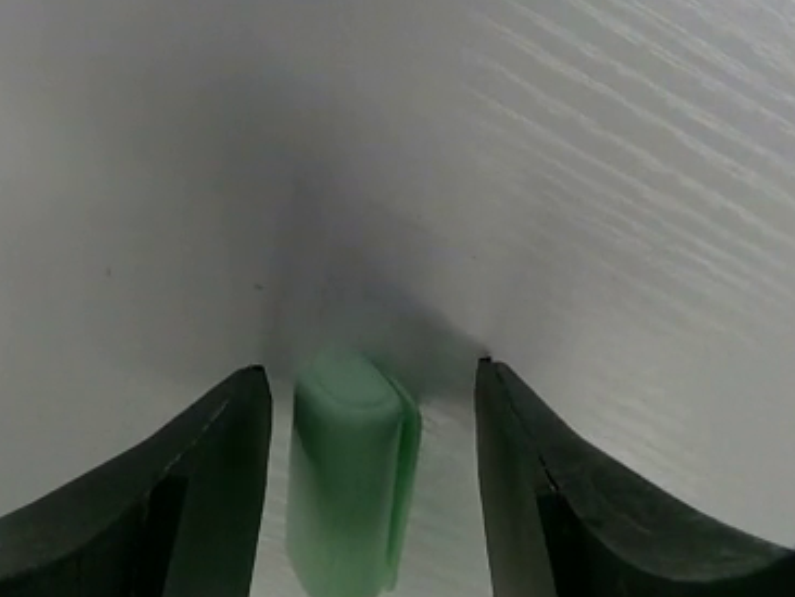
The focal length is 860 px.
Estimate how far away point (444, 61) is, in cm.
13.1
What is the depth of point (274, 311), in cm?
14.8
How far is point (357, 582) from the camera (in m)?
0.15
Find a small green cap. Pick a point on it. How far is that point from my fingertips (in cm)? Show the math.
Where the fingertips would meet: at (371, 382), depth ≈ 14.9 cm
Small green cap: at (350, 478), depth ≈ 14.2 cm
Ahead = object depth − fingertip depth = 14.2 − 14.9 = -0.7 cm
Right of the fingertips ≈ -0.3 cm
Down from the fingertips ≈ 1.5 cm
Distance = √(ahead² + right² + down²) = √((-0.7)² + (-0.3)² + 1.5²) = 1.7 cm
